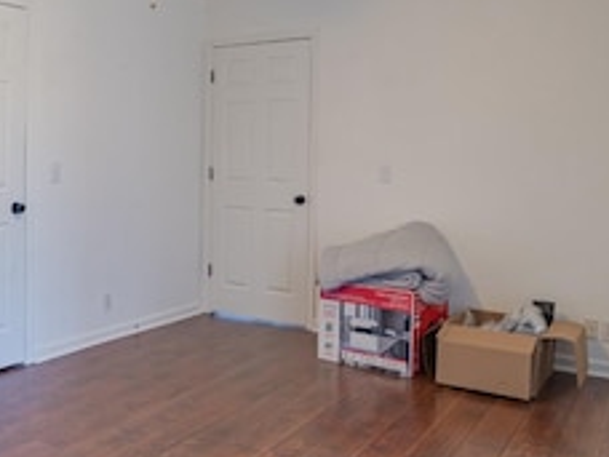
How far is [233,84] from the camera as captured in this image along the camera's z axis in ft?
18.2

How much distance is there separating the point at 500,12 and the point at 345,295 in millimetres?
2014

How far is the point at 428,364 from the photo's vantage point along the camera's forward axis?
464cm

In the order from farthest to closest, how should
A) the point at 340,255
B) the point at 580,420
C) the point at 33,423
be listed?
the point at 340,255 > the point at 580,420 > the point at 33,423

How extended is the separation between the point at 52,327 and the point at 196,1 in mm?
2741

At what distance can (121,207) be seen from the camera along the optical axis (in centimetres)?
491

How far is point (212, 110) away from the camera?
18.4 feet

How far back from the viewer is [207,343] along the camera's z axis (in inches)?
194

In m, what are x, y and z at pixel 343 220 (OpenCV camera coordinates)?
(0.23, -0.08, 5.29)

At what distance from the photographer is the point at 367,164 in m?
5.19

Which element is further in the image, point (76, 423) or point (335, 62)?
point (335, 62)

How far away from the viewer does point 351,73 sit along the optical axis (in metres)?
5.17

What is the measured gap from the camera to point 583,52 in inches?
182

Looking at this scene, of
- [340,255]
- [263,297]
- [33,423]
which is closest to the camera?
[33,423]

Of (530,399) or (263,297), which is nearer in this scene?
(530,399)

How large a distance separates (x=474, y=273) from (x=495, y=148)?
0.81 metres

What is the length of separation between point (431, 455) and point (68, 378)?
196 centimetres

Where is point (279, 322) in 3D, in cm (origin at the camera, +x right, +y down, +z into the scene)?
(-24, 68, 556)

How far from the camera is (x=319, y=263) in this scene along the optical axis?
17.1 ft

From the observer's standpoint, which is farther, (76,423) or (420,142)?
(420,142)

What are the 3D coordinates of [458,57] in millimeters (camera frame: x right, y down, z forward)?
(939, -1123, 4884)

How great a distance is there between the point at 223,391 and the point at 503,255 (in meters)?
2.01

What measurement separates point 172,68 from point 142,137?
63 centimetres
